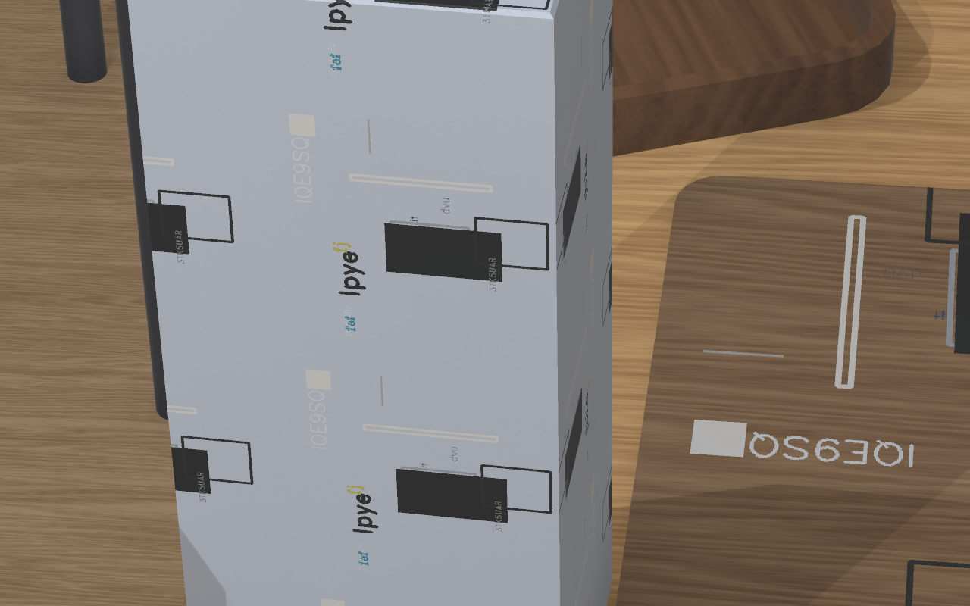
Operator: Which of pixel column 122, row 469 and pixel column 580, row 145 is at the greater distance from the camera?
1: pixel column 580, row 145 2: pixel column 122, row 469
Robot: 2
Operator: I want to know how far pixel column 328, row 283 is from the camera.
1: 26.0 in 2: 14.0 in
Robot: 1
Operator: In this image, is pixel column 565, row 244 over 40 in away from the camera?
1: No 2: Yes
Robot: 1
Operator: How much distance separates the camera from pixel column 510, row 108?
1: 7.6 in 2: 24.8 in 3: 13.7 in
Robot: 2
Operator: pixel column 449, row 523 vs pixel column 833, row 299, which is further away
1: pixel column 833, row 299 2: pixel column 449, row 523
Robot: 1
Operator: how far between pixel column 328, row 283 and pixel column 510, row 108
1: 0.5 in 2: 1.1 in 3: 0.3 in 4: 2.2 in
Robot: 4
